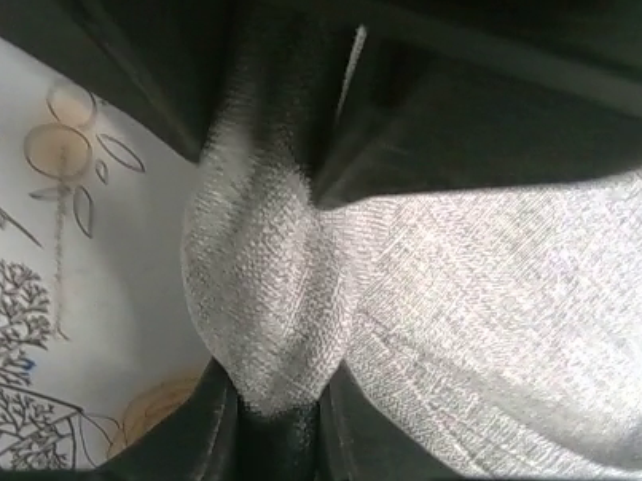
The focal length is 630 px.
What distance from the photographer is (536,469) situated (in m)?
0.193

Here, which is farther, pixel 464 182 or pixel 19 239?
pixel 19 239

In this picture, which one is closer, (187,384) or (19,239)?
(19,239)

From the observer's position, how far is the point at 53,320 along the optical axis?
13.4cm

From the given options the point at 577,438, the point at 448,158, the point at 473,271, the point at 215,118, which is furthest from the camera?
the point at 577,438

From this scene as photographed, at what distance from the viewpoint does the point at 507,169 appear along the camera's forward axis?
0.210 ft

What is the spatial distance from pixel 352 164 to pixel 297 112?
26 millimetres

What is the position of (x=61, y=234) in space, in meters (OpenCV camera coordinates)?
(-0.055, -0.001, 0.131)

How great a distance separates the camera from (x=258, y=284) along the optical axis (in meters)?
0.112

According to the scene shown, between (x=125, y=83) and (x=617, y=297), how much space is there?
163 millimetres

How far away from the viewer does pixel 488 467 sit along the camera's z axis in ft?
0.611

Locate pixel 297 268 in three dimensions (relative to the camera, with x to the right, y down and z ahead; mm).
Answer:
(-4, 5, 115)

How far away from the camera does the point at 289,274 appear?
0.114 meters

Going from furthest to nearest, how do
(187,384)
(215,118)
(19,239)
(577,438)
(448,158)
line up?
(577,438), (187,384), (19,239), (215,118), (448,158)

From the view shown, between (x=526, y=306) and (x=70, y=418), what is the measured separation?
0.406 feet

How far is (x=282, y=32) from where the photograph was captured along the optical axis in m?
0.101

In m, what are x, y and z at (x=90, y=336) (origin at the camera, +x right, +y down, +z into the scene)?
(-0.052, 0.022, 0.138)

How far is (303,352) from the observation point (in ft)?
0.389

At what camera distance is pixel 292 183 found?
109 mm

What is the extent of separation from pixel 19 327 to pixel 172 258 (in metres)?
0.036

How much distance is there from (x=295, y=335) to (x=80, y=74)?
0.061m

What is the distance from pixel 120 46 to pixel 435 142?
3.3 cm

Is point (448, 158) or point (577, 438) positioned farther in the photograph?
point (577, 438)
